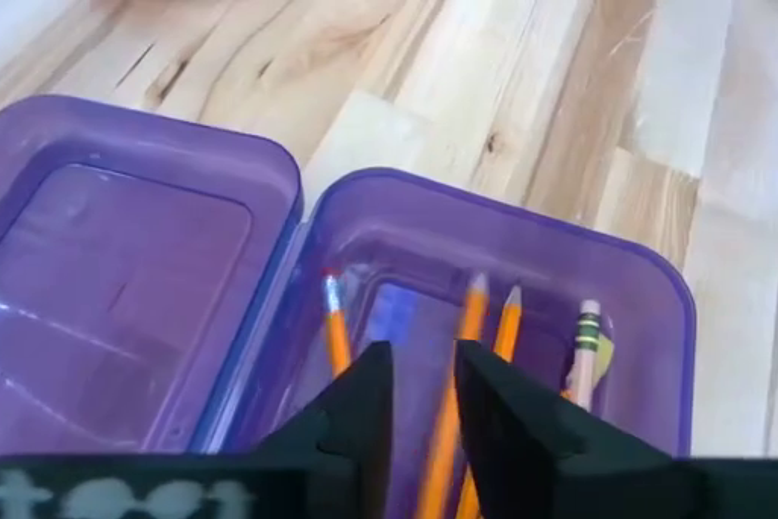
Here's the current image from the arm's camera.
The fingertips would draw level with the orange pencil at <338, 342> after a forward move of 7 centimeters.
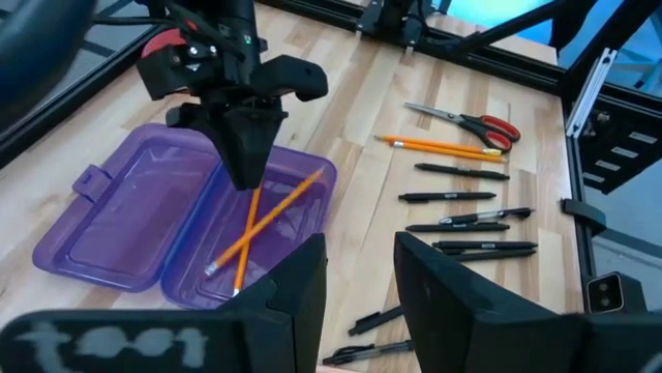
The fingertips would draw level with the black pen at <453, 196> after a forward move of 34 centimeters.
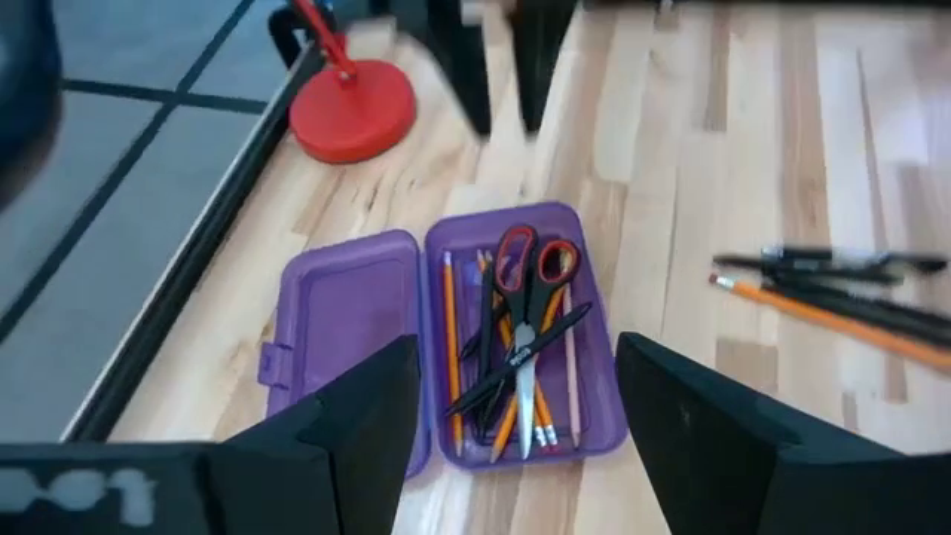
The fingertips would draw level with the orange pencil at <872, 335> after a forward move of 24 centimeters.
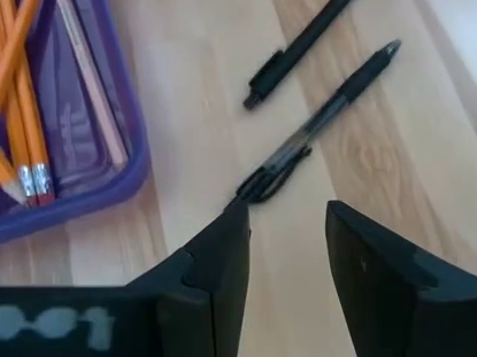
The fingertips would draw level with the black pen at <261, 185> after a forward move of 7 centimeters.
